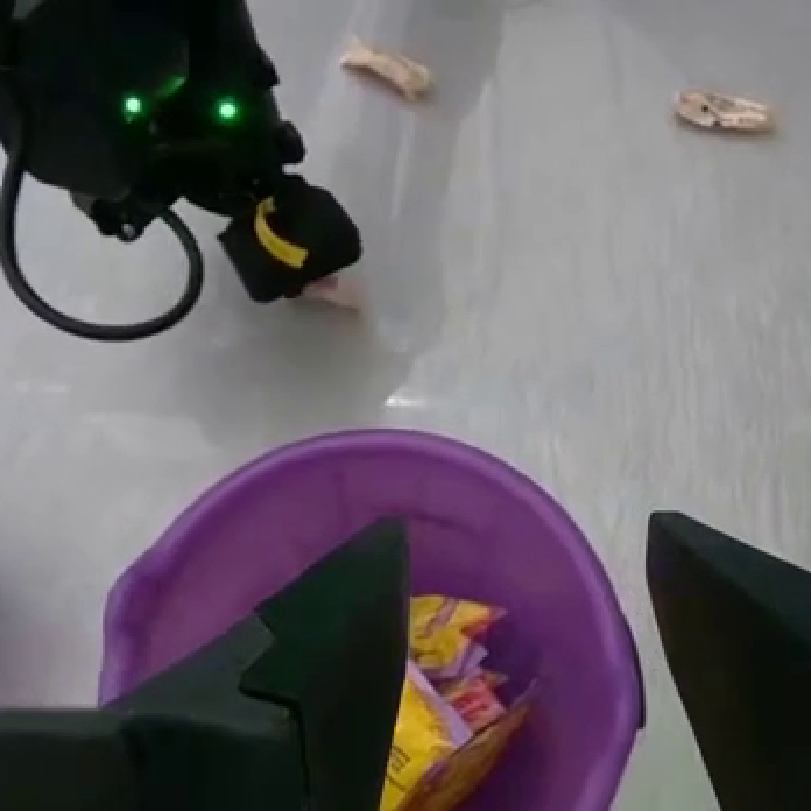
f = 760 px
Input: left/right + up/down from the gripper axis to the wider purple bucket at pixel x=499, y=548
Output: It's 0.006 m to the right and 0.089 m down.
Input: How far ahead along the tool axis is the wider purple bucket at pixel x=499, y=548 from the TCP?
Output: 0.164 m from the fingertips.
